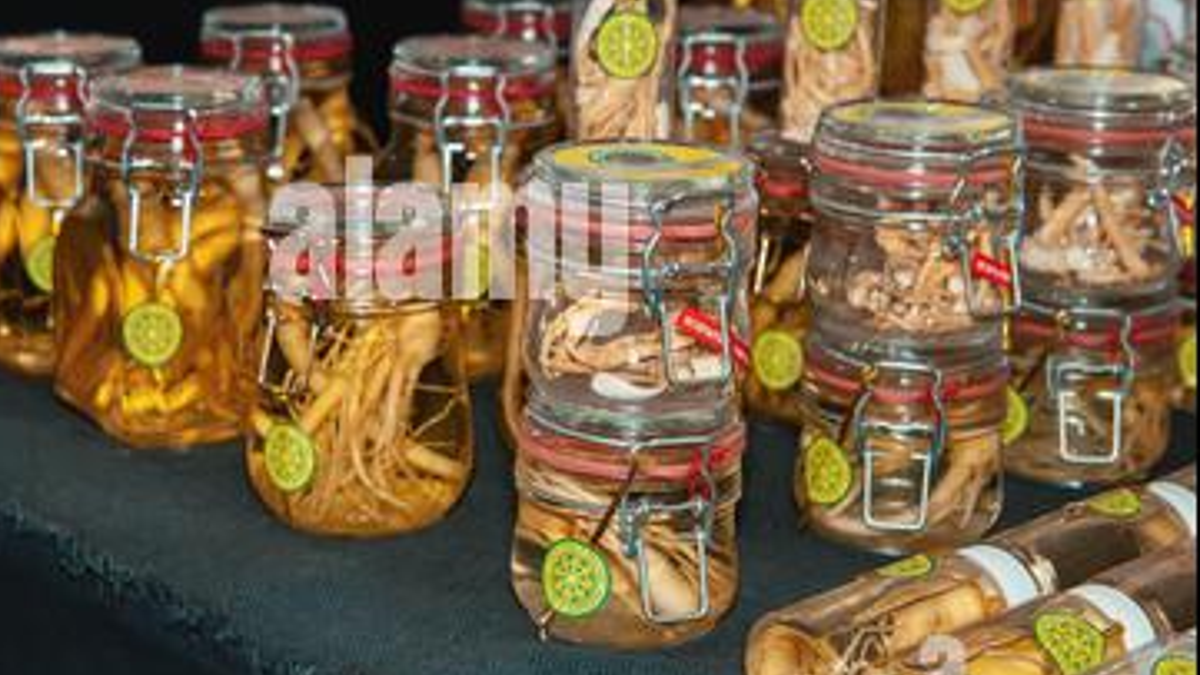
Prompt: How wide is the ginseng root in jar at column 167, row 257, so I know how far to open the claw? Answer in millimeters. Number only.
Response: 102

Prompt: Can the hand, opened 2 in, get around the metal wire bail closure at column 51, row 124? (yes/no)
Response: Yes.

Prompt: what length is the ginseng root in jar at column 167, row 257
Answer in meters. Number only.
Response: 0.187

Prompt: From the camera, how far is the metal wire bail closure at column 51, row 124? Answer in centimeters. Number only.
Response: 168.1

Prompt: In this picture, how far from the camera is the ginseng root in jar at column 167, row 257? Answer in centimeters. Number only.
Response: 158.8

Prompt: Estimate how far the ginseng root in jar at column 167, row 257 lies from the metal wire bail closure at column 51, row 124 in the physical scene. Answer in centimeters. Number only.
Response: 13.5

